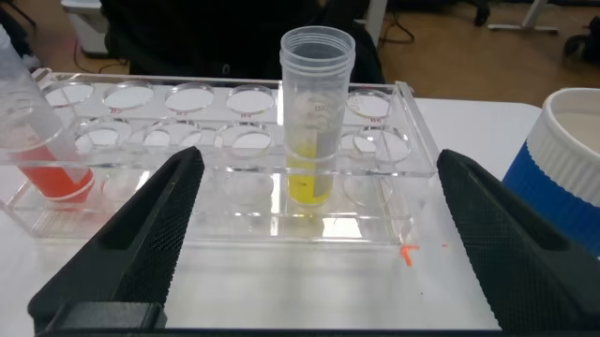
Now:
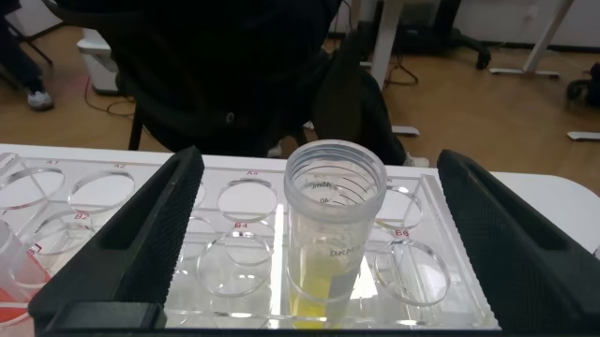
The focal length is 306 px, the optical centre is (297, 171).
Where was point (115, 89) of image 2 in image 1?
[105, 51]
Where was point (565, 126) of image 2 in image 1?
[558, 83]
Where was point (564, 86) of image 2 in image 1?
[563, 42]
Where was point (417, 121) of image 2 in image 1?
[411, 78]
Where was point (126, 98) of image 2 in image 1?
[117, 61]
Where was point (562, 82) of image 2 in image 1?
[561, 38]
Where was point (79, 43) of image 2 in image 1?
[63, 2]
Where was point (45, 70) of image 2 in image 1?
[29, 32]
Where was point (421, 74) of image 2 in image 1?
[417, 31]
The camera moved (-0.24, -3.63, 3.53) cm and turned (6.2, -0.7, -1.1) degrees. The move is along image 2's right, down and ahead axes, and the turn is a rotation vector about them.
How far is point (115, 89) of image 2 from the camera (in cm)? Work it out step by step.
In image 1: (105, 51)
Lens distortion: small
With the camera's turn undone = (105, 51) rotated by (-6.2, 0.7, 1.1) degrees = (119, 85)
Parallax in x = 119 - 115 = 4 px, too small to triangulate
Estimated depth ~ 179.8 cm
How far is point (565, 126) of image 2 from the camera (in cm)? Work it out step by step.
In image 1: (558, 83)
Lens distortion: small
With the camera's turn undone = (558, 83) rotated by (-6.2, 0.7, 1.1) degrees = (559, 122)
Parallax in x = 559 - 565 = -6 px, too small to triangulate
Estimated depth ~ 180.8 cm
